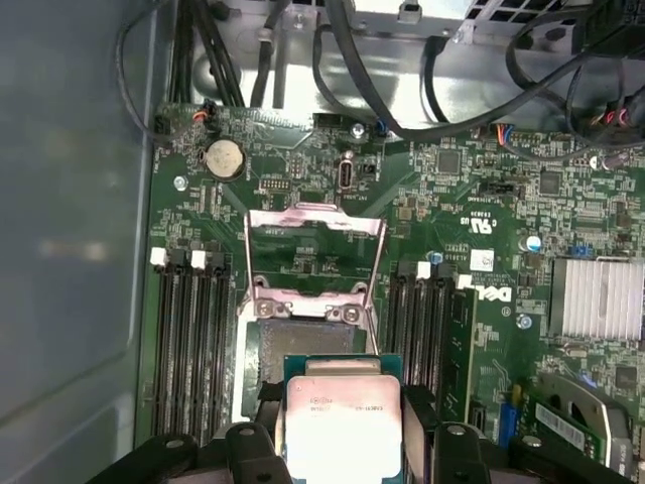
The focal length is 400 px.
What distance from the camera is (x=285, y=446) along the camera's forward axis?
14.3 cm

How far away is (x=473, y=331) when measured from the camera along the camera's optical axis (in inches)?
7.45

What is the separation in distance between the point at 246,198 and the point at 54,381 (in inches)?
4.76

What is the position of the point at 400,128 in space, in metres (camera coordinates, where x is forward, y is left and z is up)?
(0.201, -0.039, 0.060)

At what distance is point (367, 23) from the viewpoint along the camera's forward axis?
14.6 cm

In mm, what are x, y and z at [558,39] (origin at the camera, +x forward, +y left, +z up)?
(239, -143, 125)

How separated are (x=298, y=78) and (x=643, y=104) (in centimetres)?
19.3

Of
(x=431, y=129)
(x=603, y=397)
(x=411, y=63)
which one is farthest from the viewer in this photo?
(x=411, y=63)

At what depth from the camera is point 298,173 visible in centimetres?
22.1

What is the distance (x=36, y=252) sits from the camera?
0.135 meters

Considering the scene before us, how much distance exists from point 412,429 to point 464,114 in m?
0.185

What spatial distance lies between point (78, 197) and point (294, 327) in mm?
119

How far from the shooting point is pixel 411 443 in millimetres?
125

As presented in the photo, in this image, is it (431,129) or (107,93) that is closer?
(107,93)

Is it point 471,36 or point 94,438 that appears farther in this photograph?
point 471,36

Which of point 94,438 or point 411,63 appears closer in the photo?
point 94,438

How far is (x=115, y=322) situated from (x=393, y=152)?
17.0 cm

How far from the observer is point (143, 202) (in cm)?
21.4

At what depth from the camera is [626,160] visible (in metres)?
0.225

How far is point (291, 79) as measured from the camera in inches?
9.25

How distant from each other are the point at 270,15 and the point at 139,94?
0.088 metres

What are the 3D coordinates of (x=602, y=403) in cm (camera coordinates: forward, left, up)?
(15.8, -11.2, -6.3)

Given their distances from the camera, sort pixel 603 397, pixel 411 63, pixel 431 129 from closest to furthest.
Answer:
pixel 603 397
pixel 431 129
pixel 411 63
